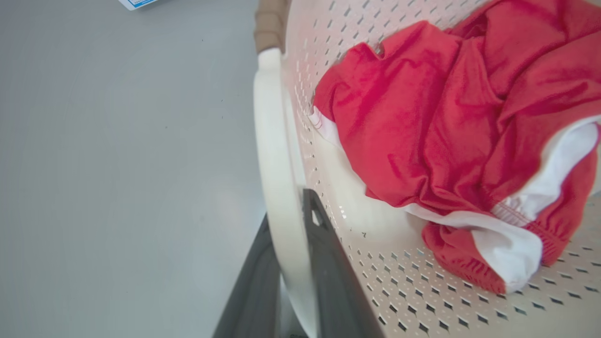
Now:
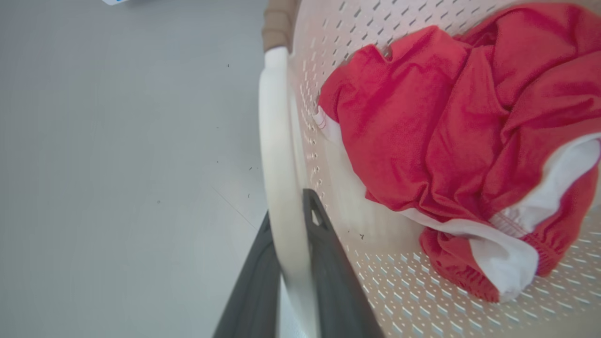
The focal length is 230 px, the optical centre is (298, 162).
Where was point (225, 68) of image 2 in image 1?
[210, 47]
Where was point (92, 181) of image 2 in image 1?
[136, 117]
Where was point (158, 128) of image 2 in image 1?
[175, 83]
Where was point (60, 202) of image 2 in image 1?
[115, 133]
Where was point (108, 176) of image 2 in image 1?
[146, 113]
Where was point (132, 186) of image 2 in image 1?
[161, 117]
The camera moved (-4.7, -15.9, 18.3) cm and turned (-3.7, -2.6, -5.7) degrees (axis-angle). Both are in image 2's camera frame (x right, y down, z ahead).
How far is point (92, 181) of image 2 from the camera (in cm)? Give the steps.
In image 1: (136, 117)
Lens distortion: too large to triangulate
Depth ≈ 24.0 cm
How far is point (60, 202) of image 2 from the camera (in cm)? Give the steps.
In image 1: (115, 133)
Lens distortion: too large to triangulate
Depth ≈ 24.4 cm
